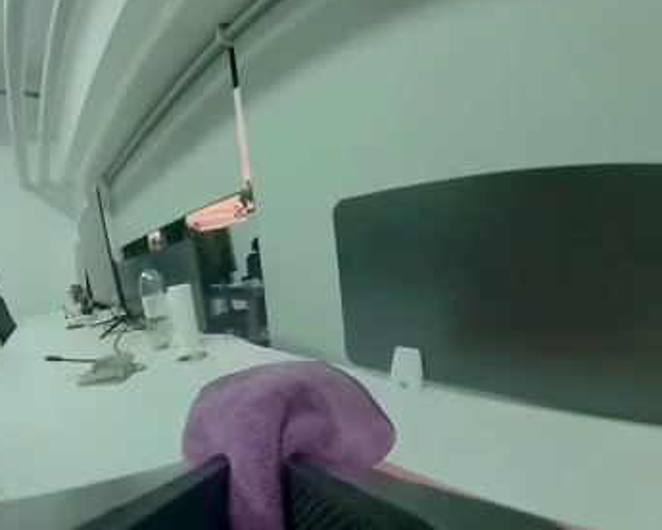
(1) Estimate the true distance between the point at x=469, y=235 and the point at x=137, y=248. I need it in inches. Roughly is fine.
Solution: 75 inches
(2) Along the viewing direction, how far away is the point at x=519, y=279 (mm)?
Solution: 279 millimeters
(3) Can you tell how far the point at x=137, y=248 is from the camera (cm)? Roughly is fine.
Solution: 161 centimeters
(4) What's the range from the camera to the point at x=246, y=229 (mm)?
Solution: 946 millimeters
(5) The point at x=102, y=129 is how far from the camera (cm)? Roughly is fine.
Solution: 127 centimeters
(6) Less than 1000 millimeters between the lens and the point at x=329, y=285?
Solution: yes
